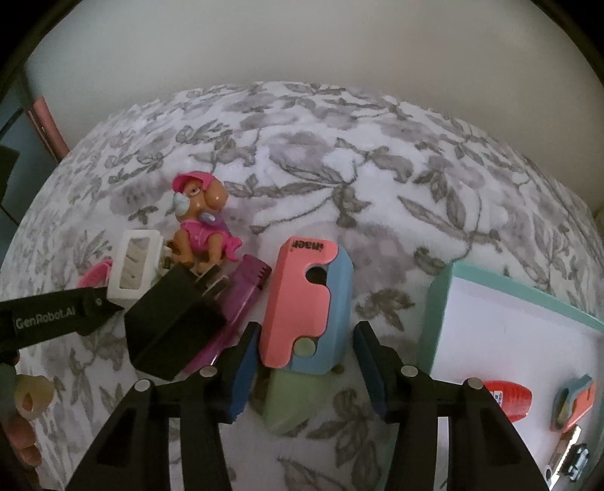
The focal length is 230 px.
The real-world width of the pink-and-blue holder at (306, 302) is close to 4.2cm.
